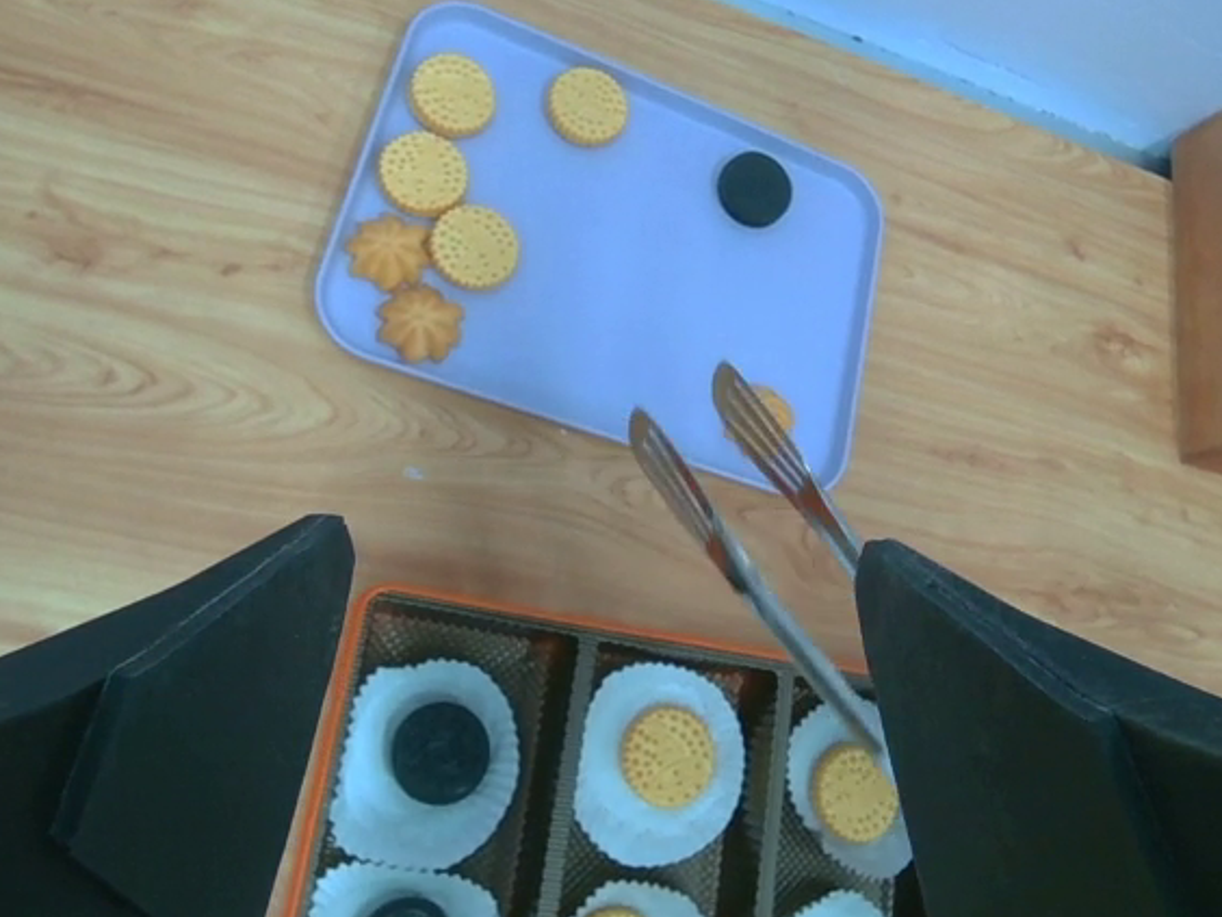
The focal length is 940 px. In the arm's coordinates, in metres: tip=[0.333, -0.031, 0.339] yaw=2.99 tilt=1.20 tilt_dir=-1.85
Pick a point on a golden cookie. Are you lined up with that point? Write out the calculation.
Golden cookie: pixel (417, 161)
Where the gripper would land if lowered straight down: (393, 658)
Error right in the picture ≈ -0.011 m (measured in the arm's xy plane; from this camera angle, the point appears right of the landing spot)
Error up in the picture ≈ 0.256 m
Picture right, in the arm's axes = (cos(yaw), sin(yaw)) = (cos(2.99), sin(2.99)) = (-0.989, 0.151)
Picture up, in the arm's axes = (-sin(yaw), cos(yaw)) = (-0.151, -0.989)
Move = error right × picture right + error up × picture up = -0.011 × (-0.989, 0.151) + 0.256 × (-0.151, -0.989) = (-0.028, -0.255) m
Target = tip + move = (0.333, -0.031) + (-0.028, -0.255) = (0.305, -0.286) m
Length of the move = √((-0.028)² + (-0.255)²) = 0.257 m
Lined up (within 0.02 m)? 0.257 ≥ 0.02, so no
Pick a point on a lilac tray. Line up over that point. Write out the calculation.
Lilac tray: pixel (653, 291)
Where the gripper would land if lowered straight down: (393, 658)
Error right in the picture ≈ 0.129 m
Error up in the picture ≈ 0.209 m
Picture right, in the arm's axes = (cos(yaw), sin(yaw)) = (cos(2.99), sin(2.99)) = (-0.989, 0.151)
Picture up, in the arm's axes = (-sin(yaw), cos(yaw)) = (-0.151, -0.989)
Move = error right × picture right + error up × picture up = 0.129 × (-0.989, 0.151) + 0.209 × (-0.151, -0.989) = (-0.159, -0.187) m
Target = tip + move = (0.333, -0.031) + (-0.159, -0.187) = (0.174, -0.218) m
Length of the move = √((-0.159)² + (-0.187)²) = 0.245 m
Already lined up (within 0.02 m)? 0.245 ≥ 0.02, so no
